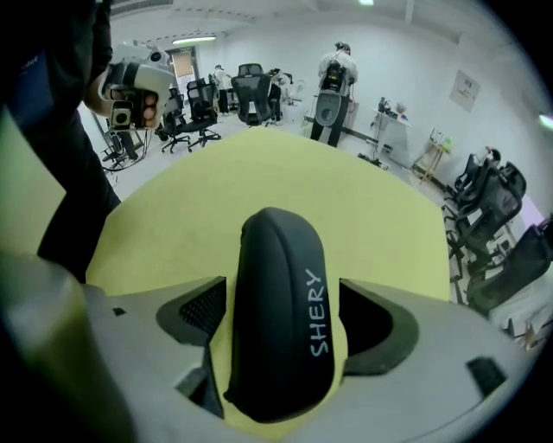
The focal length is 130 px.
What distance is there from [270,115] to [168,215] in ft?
6.850

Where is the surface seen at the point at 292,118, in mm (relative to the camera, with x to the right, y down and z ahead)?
(330, -2239, 2543)

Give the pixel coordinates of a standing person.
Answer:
(333, 74)

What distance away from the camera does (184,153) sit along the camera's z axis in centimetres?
171.7

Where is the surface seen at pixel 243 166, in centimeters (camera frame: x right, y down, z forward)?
(-7.0, -10.1, 25.0)

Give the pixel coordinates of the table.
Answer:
(284, 172)

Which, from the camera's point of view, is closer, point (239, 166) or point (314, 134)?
point (239, 166)

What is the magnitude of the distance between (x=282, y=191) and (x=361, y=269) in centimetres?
16.4

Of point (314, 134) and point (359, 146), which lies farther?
point (359, 146)

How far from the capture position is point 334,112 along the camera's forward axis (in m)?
1.393

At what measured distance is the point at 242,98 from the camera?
4.360ft

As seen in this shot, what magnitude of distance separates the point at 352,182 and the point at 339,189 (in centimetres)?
5.3

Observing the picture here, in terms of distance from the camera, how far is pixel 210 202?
189mm

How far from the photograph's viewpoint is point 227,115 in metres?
2.873

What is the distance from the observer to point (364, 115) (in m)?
2.127

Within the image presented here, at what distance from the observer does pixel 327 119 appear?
1460 millimetres

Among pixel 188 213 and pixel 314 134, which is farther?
pixel 314 134

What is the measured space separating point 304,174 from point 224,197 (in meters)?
0.157

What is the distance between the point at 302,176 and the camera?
0.244 m
